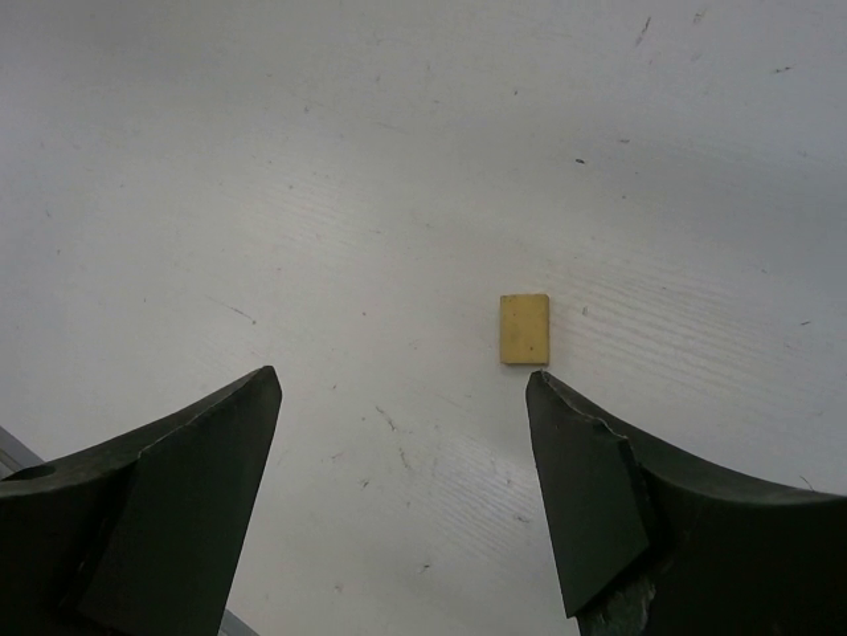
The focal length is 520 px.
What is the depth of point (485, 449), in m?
0.253
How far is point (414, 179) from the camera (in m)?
0.281
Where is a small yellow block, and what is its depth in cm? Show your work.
Position in the image: (524, 327)
Edges: (524, 294), (524, 363)
Apparent span = 363 - 294 = 69 px
Real span ≈ 3.2 cm
Depth = focal length × real span / apparent span = 520 × 3.2 / 69 = 24.1 cm
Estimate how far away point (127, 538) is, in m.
0.075
